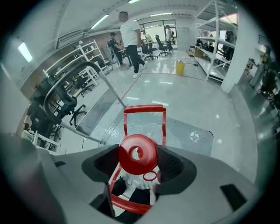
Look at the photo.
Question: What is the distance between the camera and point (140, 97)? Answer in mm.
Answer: 1070 mm

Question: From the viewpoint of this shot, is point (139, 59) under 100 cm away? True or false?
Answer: False

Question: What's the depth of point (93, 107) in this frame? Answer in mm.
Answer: 428 mm

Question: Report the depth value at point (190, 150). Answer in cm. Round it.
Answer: 37 cm

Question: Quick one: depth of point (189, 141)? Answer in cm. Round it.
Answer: 41 cm

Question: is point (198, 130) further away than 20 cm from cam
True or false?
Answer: True

